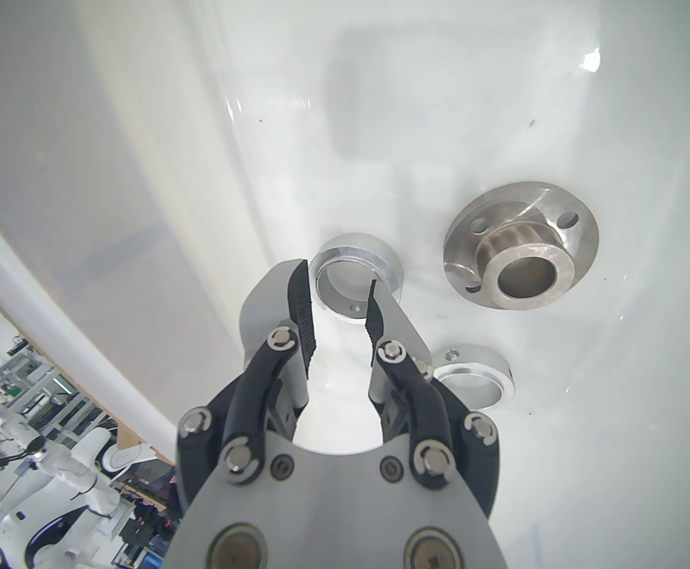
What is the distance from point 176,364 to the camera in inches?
6.57

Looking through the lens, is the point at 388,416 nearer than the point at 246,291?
Yes

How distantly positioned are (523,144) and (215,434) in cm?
13.7

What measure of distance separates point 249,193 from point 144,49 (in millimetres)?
77

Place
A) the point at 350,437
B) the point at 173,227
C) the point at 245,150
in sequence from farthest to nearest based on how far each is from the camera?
the point at 350,437, the point at 173,227, the point at 245,150

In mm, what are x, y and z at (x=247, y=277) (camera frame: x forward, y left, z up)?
(170, 59, 7)

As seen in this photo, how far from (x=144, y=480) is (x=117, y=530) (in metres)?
0.575

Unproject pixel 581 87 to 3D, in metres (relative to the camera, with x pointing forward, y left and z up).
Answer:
(0.073, -0.079, 0.064)

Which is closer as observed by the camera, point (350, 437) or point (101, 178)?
point (101, 178)

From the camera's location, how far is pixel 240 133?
0.115 m

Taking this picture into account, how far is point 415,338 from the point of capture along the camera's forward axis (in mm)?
95

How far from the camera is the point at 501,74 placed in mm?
79

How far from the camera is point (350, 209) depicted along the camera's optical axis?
12.2 centimetres

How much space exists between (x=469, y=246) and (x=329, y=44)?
0.302ft

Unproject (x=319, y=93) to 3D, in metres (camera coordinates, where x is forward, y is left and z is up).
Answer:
(0.098, 0.007, 0.076)

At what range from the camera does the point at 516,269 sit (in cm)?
9.8

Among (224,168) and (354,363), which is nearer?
(224,168)

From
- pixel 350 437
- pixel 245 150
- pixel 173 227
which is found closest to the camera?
pixel 245 150

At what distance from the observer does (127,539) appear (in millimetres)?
2752

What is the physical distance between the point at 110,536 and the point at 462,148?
477.4 cm

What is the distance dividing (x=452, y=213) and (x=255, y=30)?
0.344ft

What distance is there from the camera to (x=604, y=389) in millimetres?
135

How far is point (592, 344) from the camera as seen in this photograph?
0.403ft
